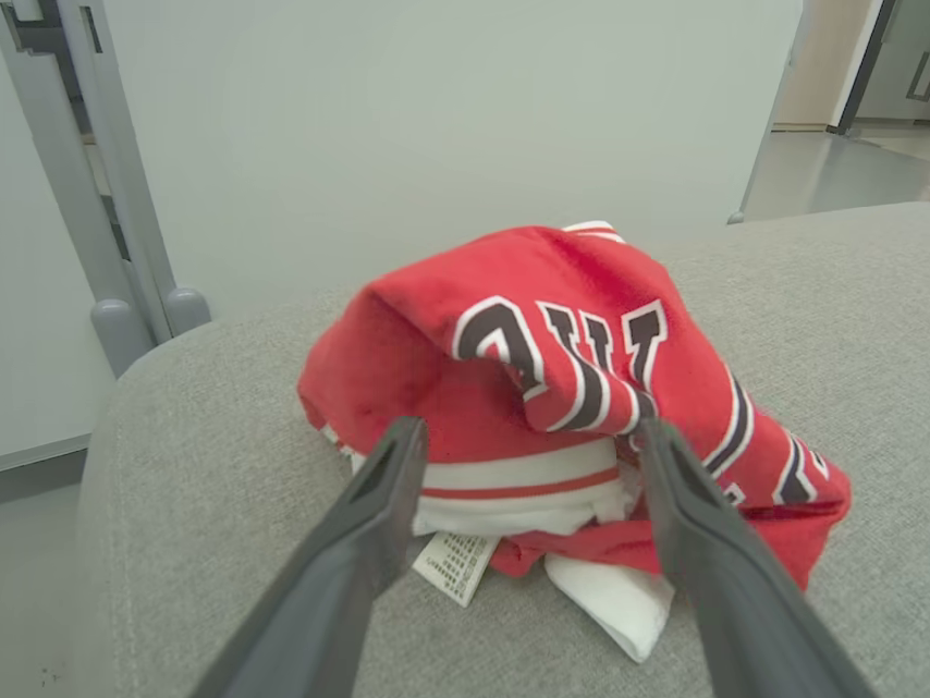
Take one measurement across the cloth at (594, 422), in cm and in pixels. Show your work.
Physical size ~ 8.0 cm
Endpoints: (507, 526), (687, 314)
Size in the image = sqrt((687 - 507)**2 + (526 - 314)**2) = 278 px
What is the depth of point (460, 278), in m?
0.133
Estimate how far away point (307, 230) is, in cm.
62.2
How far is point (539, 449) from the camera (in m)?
0.150
